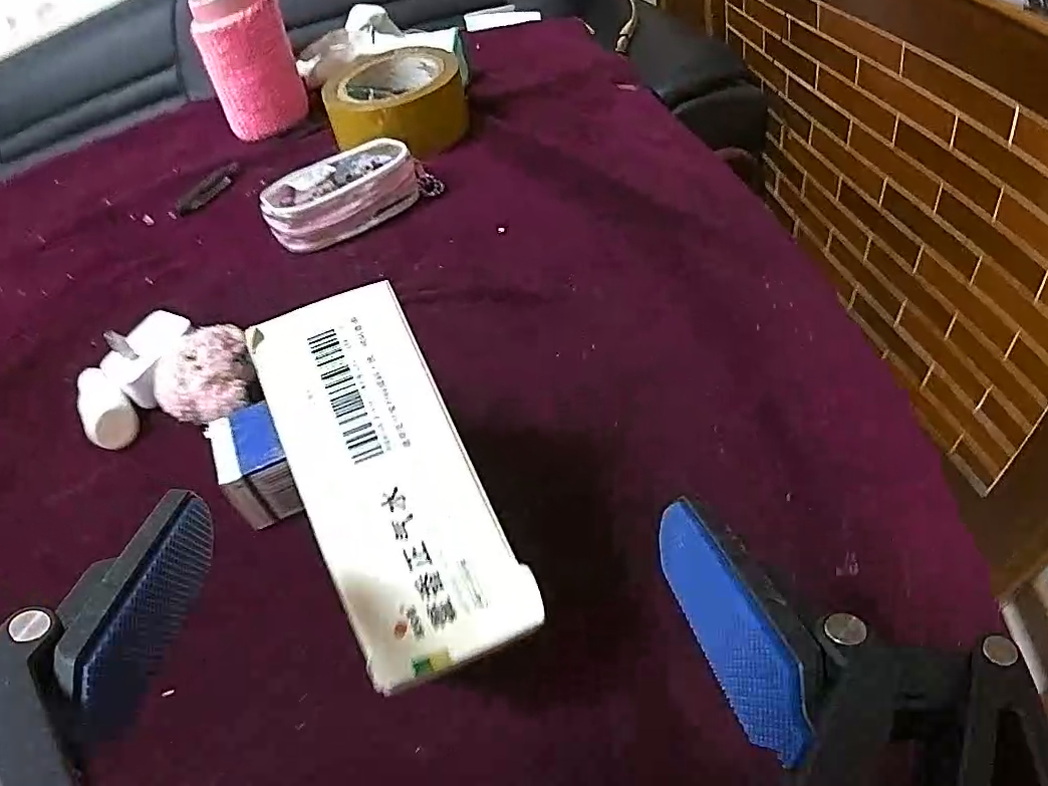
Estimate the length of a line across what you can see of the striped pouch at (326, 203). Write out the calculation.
True size ~ 10.3 cm
Edge pixels: (269, 228), (419, 164)
Size in pixels = sqrt((419 - 269)**2 + (228 - 164)**2) = 163 px
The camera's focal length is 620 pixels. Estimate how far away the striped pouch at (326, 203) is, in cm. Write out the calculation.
Depth = focal length * true size / size in pixels = 620 * 10.3 / 163 = 39.2 cm
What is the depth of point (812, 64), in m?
0.80
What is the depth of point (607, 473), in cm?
22.7
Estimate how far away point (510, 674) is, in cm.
17.8
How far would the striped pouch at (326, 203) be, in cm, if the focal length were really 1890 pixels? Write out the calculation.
Depth = focal length * true size / size in pixels = 1890 * 10.3 / 163 = 119.4 cm
